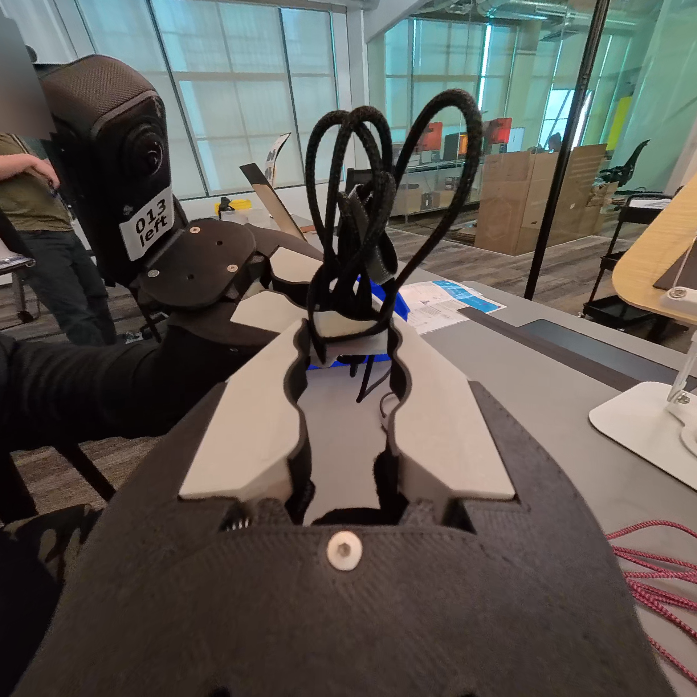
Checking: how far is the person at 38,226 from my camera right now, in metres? 1.343
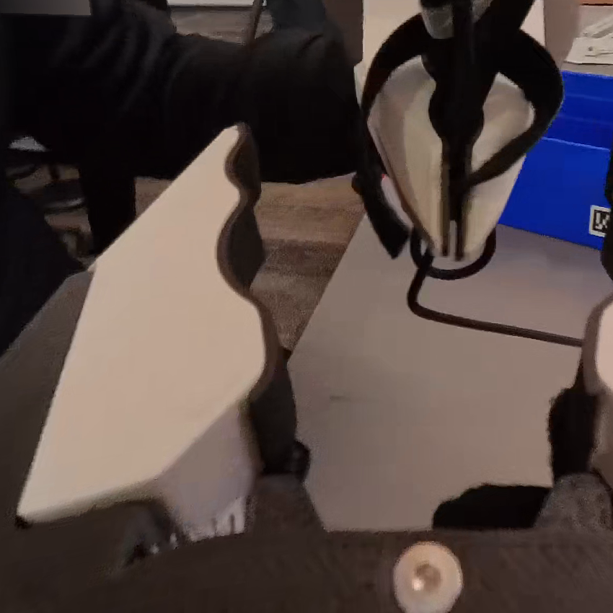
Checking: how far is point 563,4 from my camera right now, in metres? 0.172
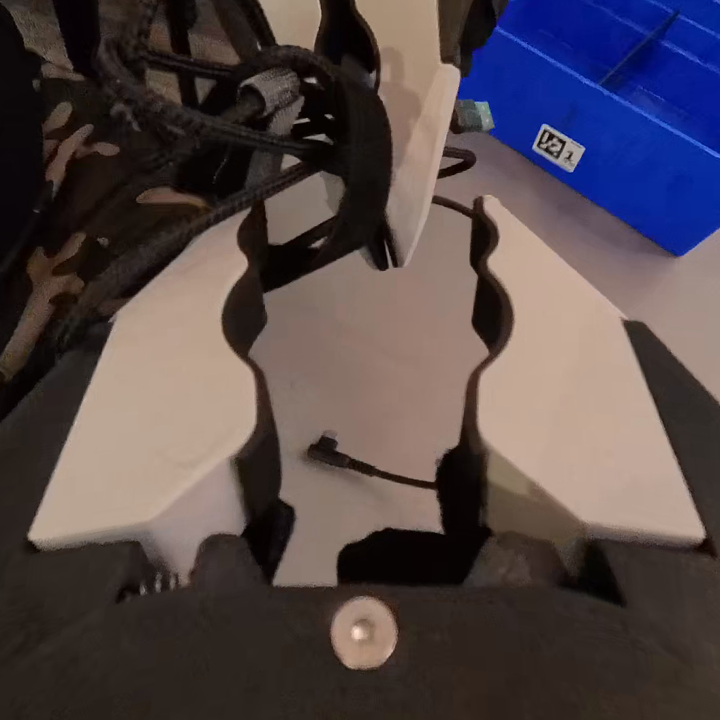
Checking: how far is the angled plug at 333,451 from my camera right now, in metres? 0.336
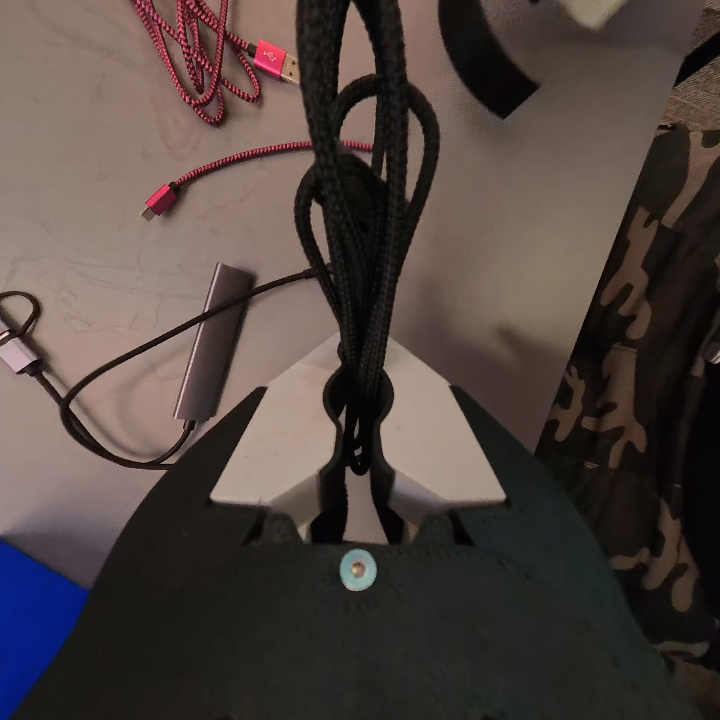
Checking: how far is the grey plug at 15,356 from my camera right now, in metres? 0.194
